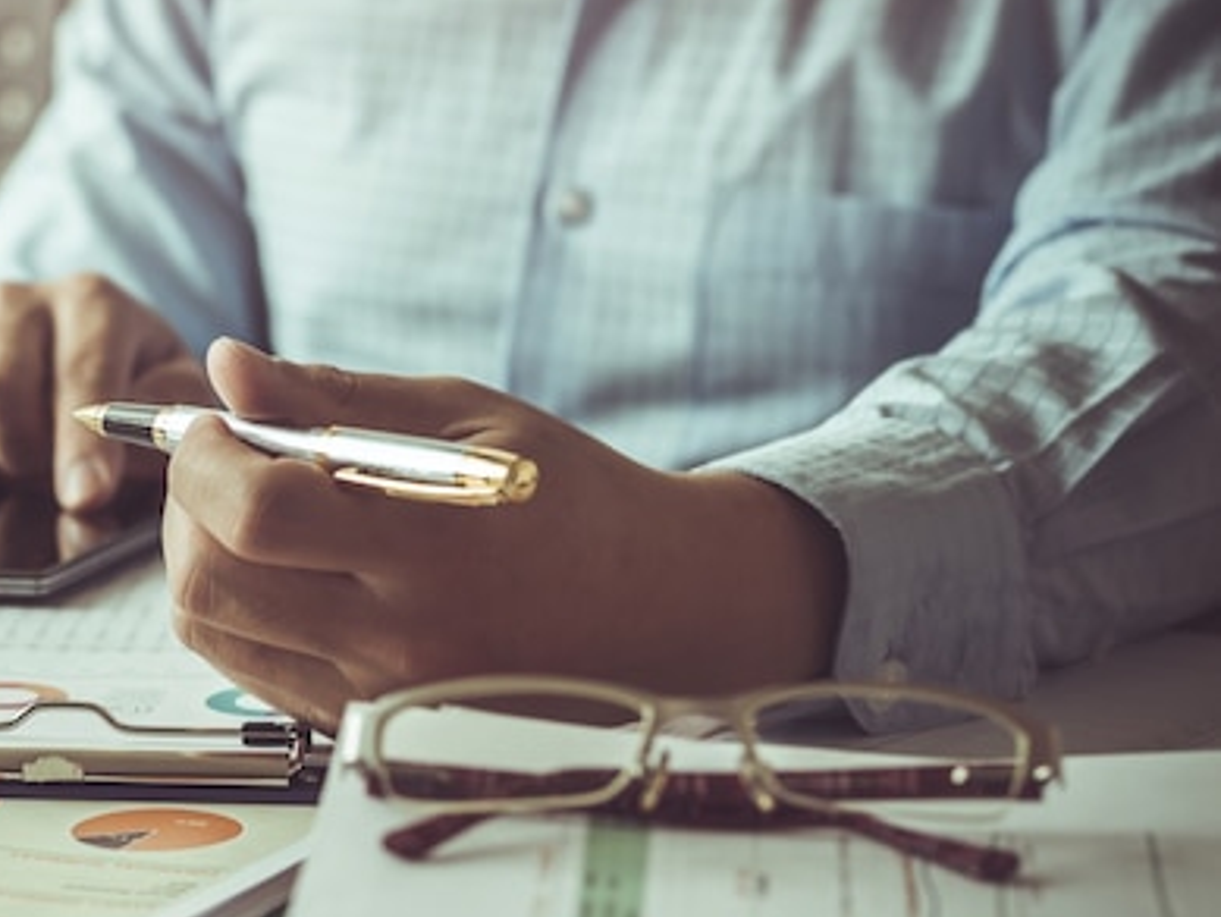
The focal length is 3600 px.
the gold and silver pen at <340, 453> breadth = 1.2 cm
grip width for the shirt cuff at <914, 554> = 6.4 cm
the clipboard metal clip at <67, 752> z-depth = 88.4 cm
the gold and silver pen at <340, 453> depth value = 85.2 cm
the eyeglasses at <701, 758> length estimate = 15.6 cm
